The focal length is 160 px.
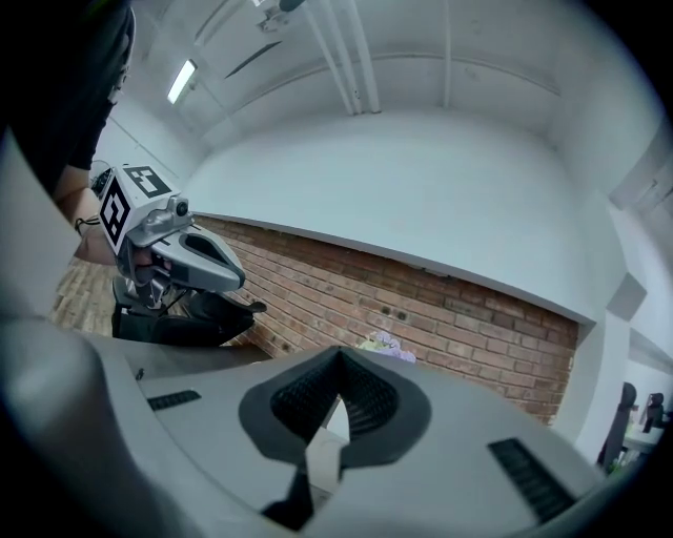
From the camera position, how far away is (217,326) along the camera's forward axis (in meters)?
0.528

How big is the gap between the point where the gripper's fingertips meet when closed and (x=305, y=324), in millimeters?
715

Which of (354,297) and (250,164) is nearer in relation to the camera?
(354,297)

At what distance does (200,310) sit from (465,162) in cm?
147.6

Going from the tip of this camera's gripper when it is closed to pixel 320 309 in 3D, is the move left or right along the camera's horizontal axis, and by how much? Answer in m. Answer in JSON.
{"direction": "left", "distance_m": 0.078}

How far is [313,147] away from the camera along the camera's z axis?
109.9cm

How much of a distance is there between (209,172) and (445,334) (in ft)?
11.175

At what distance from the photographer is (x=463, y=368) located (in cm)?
49.1

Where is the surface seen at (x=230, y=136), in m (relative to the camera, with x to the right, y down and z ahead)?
(-2.117, -2.641, 2.242)

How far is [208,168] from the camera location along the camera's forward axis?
2086 mm

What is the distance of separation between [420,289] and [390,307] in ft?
0.515

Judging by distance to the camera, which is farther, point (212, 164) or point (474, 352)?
point (212, 164)

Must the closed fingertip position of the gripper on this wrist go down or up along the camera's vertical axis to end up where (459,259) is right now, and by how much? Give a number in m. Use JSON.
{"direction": "up", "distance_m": 0.091}

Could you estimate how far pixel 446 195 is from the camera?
635 mm

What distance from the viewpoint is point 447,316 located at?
58.8 centimetres

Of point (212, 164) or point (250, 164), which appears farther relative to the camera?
point (212, 164)

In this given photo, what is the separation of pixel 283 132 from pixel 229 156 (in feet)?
3.640

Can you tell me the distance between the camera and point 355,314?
0.711 metres

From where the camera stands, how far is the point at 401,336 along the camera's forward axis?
0.620 m

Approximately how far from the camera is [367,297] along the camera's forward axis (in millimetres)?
723

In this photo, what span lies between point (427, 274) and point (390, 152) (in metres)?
0.773

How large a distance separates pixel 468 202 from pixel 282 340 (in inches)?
45.59

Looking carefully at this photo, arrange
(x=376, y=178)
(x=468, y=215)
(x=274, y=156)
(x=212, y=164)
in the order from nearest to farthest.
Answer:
1. (x=468, y=215)
2. (x=376, y=178)
3. (x=274, y=156)
4. (x=212, y=164)

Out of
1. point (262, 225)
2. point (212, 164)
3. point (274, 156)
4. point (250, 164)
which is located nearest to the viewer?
point (262, 225)

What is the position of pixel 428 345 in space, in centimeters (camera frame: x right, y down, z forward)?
(38.1, 32.1, 57.4)

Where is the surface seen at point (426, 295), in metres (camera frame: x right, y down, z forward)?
(0.396, 0.121, 0.647)

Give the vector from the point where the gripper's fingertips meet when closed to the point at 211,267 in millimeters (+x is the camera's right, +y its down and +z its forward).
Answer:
(-126, -54, 36)
